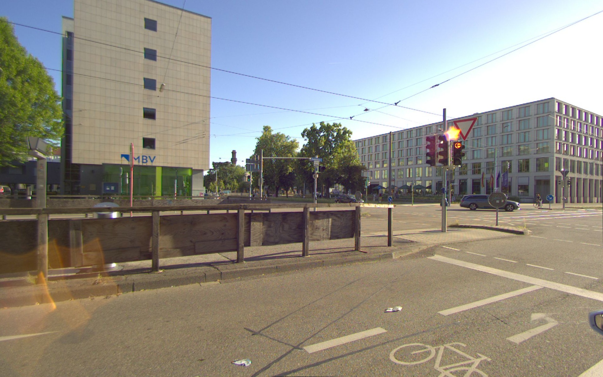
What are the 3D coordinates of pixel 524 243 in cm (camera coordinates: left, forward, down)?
(-632, 888, 147)

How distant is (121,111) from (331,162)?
37811 millimetres

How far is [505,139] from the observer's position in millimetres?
78342

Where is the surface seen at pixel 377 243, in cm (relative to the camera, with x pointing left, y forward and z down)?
(-193, 808, 131)

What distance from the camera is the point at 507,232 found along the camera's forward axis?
36.3ft

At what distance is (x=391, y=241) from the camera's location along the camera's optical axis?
8.37 m

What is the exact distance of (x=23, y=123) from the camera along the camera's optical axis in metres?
24.5

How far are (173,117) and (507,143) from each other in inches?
3075

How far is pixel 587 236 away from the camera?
1071 cm

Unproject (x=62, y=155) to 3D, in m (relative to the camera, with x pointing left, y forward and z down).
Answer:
(33.37, 42.73, -4.64)

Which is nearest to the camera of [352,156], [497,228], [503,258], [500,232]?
[503,258]

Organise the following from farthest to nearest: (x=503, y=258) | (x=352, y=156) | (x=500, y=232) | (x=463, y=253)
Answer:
1. (x=352, y=156)
2. (x=500, y=232)
3. (x=463, y=253)
4. (x=503, y=258)

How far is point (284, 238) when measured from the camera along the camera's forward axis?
6239 millimetres

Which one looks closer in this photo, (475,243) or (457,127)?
(475,243)

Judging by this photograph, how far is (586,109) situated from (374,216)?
95.4 metres

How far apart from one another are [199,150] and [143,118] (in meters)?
6.88

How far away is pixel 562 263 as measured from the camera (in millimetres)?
6613

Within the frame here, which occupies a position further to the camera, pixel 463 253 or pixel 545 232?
pixel 545 232

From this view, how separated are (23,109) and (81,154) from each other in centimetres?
971

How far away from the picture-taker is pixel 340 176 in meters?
61.0

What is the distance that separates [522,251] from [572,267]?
1.47m

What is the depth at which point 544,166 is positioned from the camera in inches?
2782
